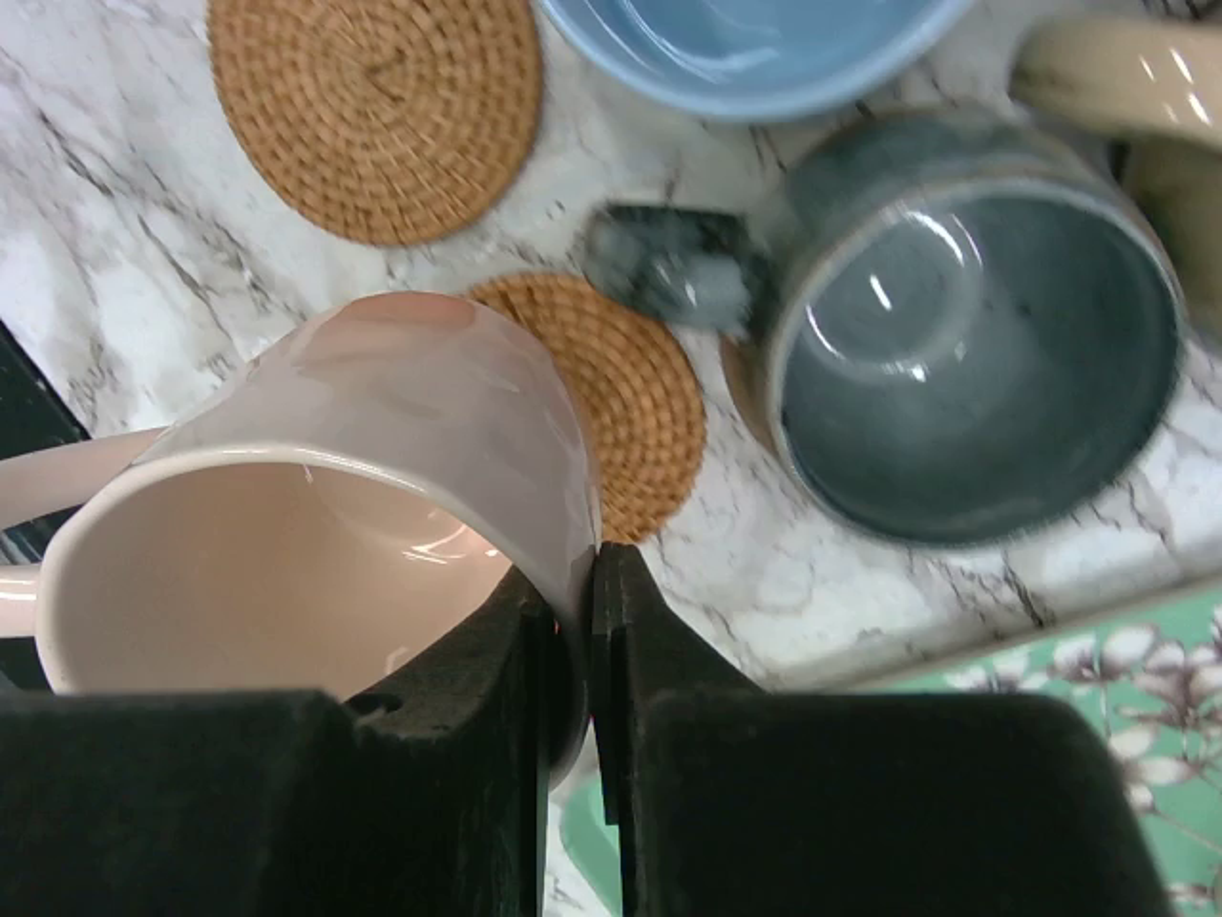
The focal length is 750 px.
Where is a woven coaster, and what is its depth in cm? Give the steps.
Pixel: (384, 113)
Edge pixels: (230, 122), (537, 122)
Span in the image = 537 - 230 = 307 px
Actual span ≈ 9.7 cm
Depth = focal length * actual span / span in the image = 750 * 9.7 / 307 = 23.7 cm
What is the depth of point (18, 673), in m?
0.348
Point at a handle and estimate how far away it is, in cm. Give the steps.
Pixel: (676, 266)
Edge pixels: (582, 250), (771, 279)
Span in the image = sqrt((771 - 582)^2 + (279 - 250)^2) = 191 px
Actual span ≈ 4.1 cm
Depth = focal length * actual span / span in the image = 750 * 4.1 / 191 = 16.1 cm
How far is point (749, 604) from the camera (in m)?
0.288
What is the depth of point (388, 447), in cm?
10.5
